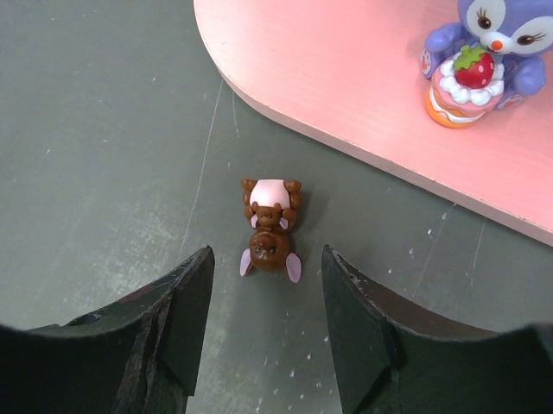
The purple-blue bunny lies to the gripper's right.
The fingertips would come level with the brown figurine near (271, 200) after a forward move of one inch.
